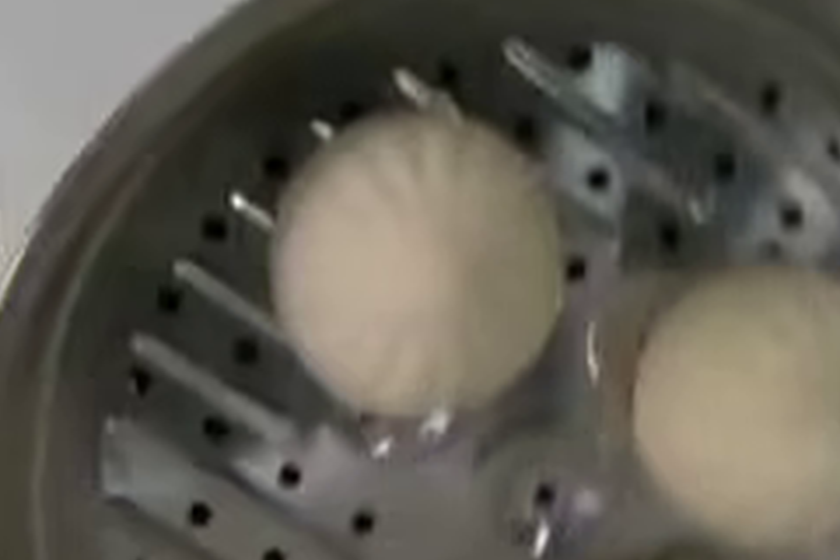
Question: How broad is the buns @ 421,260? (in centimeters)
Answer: 7.7

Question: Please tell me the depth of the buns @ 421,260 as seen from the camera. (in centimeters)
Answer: 27.0

